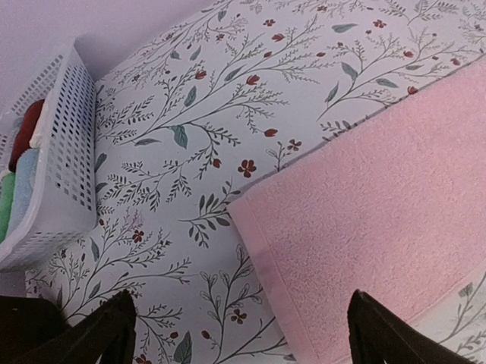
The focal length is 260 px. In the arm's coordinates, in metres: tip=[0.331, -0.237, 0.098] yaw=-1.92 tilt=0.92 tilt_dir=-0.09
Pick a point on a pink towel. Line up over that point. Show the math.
Pink towel: at (378, 214)
Where the gripper would land: (282, 299)
Gap right in the picture: about 0.076 m
Gap up in the picture: about 0.055 m
Picture right, in the arm's axes = (cos(yaw), sin(yaw)) = (cos(-1.92), sin(-1.92)) = (-0.342, -0.940)
Picture up, in the arm's axes = (-sin(yaw), cos(yaw)) = (0.940, -0.342)
Move = gap right * picture right + gap up * picture up = 0.076 * (-0.342, -0.940) + 0.055 * (0.940, -0.342) = (0.026, -0.090) m
New position = tip + move = (0.331, -0.237) + (0.026, -0.090) = (0.357, -0.327) m
Length of the move = sqrt(0.026^2 + (-0.090)^2) = 0.094 m
Lined up before the move (within 0.02 m)? 0.094 >= 0.02, so no
